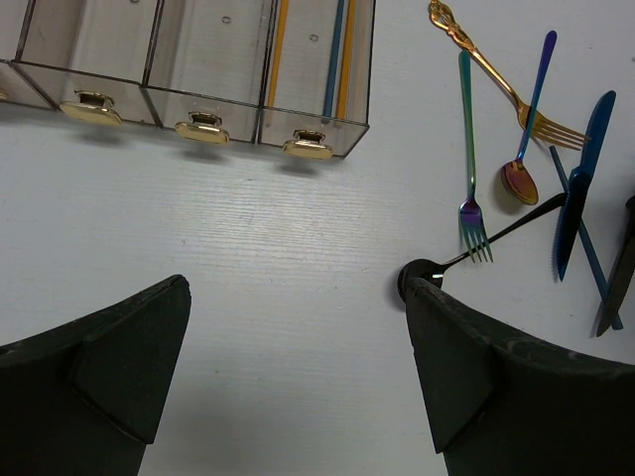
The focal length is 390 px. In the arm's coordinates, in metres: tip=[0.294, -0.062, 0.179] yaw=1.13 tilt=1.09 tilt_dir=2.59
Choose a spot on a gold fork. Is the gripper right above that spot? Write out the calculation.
Gold fork: pixel (550, 131)
Going straight down, the gripper lands at: (260, 301)
Error right in the image ≈ 0.281 m
Error up in the image ≈ 0.170 m
Image right, in the arm's axes = (cos(yaw), sin(yaw)) = (cos(1.13), sin(1.13)) = (0.427, 0.904)
Image up, in the arm's axes = (-sin(yaw), cos(yaw)) = (-0.904, 0.427)
Move = error right × image right + error up × image up = 0.281 × (0.427, 0.904) + 0.170 × (-0.904, 0.427) = (-0.034, 0.327) m
Target = tip + move = (0.294, -0.062) + (-0.034, 0.327) = (0.260, 0.265) m
Length of the move = √((-0.034)² + 0.327²) = 0.329 m
Lined up (within 0.02 m)? 0.329 ≥ 0.02, so no
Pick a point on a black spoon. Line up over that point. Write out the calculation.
Black spoon: pixel (429, 270)
Going straight down, the gripper lands at: (260, 301)
Error right in the image ≈ 0.141 m
Error up in the image ≈ 0.028 m
Image right, in the arm's axes = (cos(yaw), sin(yaw)) = (cos(1.13), sin(1.13)) = (0.427, 0.904)
Image up, in the arm's axes = (-sin(yaw), cos(yaw)) = (-0.904, 0.427)
Move = error right × image right + error up × image up = 0.141 × (0.427, 0.904) + 0.028 × (-0.904, 0.427) = (0.035, 0.139) m
Target = tip + move = (0.294, -0.062) + (0.035, 0.139) = (0.329, 0.077) m
Length of the move = √(0.035² + 0.139²) = 0.143 m
Lined up before moving (within 0.02 m)? 0.143 ≥ 0.02, so no
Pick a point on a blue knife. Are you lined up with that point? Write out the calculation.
Blue knife: pixel (580, 178)
Going straight down, the gripper lands at: (260, 301)
Error right in the image ≈ 0.311 m
Error up in the image ≈ 0.124 m
Image right, in the arm's axes = (cos(yaw), sin(yaw)) = (cos(1.13), sin(1.13)) = (0.427, 0.904)
Image up, in the arm's axes = (-sin(yaw), cos(yaw)) = (-0.904, 0.427)
Move = error right × image right + error up × image up = 0.311 × (0.427, 0.904) + 0.124 × (-0.904, 0.427) = (0.021, 0.334) m
Target = tip + move = (0.294, -0.062) + (0.021, 0.334) = (0.315, 0.272) m
Length of the move = √(0.021² + 0.334²) = 0.335 m
Lined up (within 0.02 m)? 0.335 ≥ 0.02, so no
